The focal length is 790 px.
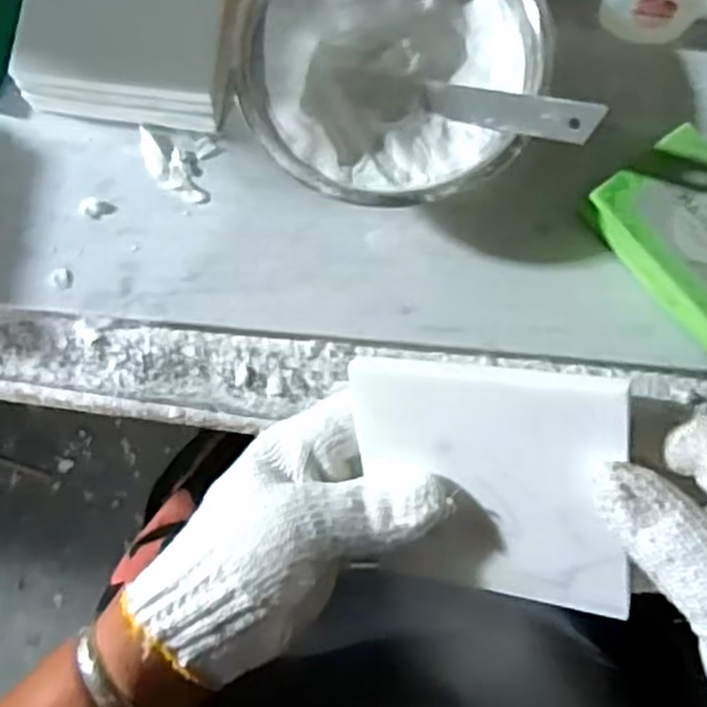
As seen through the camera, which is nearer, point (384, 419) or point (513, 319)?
point (384, 419)

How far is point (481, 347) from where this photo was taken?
40.2 cm

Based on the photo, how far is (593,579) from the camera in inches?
12.25

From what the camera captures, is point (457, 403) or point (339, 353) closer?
point (457, 403)

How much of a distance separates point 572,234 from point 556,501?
0.527 feet

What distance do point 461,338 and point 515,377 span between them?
11.9 cm

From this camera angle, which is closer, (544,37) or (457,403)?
(457,403)

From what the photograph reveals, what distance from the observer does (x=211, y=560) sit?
0.310 m

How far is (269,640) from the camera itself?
317 mm

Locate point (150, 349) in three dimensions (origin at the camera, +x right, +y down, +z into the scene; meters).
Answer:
(-0.106, -0.003, 0.404)

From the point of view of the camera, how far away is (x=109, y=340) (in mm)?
404

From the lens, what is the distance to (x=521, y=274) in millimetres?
404

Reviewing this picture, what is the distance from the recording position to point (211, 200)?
1.318 feet

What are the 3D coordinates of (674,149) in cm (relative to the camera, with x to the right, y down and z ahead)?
(14.8, -9.6, 37.5)

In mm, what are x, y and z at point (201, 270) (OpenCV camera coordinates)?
(-79, -44, 400)

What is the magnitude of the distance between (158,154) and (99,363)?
0.114 metres

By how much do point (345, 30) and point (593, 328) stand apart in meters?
0.190

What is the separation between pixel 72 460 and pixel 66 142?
2.842 ft

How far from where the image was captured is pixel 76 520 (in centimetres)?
117.2

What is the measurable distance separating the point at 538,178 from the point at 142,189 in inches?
8.01

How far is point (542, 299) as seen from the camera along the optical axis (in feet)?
1.324
